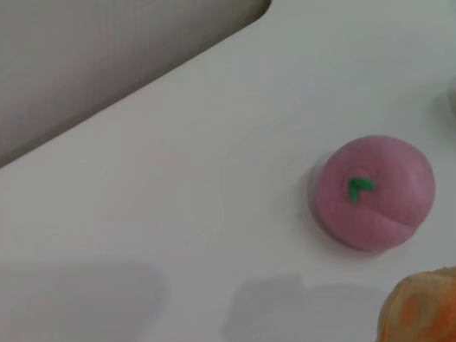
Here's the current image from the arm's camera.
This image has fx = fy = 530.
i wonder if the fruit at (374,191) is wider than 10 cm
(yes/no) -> no
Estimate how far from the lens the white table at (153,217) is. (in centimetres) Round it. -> approximately 30 cm
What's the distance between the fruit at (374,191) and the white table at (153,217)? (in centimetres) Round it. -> approximately 12 cm
